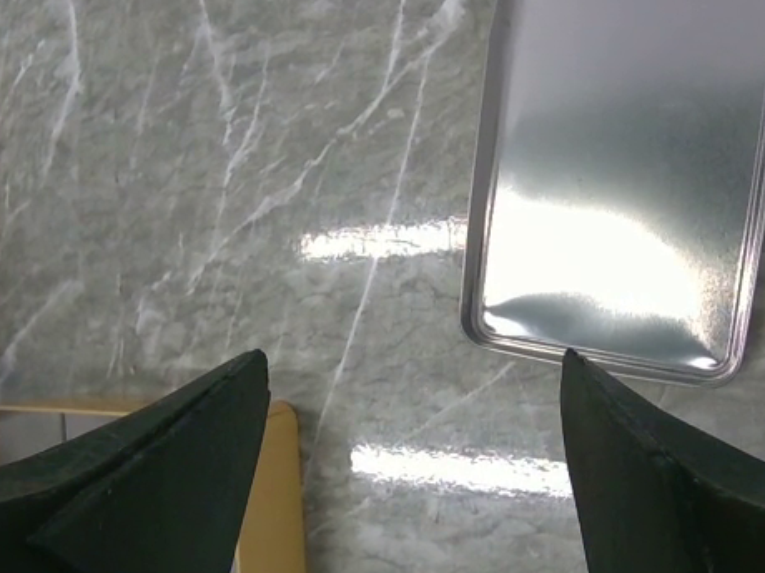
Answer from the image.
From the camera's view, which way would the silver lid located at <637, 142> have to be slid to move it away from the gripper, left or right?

Right

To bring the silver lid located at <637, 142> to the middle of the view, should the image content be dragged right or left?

Left

